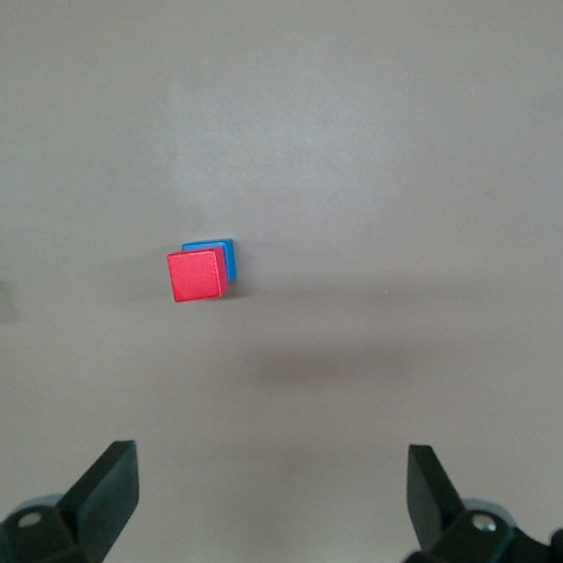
Which vertical line of a 3x3 composition grid lies closer to the red block seen at (197, 272): right or left? Return JSON. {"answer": "left"}
Sweeping sideways from the photo's centre, which direction gets you to the red block seen at (197, 272) before you hit the edge, left or right? Return JSON. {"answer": "left"}
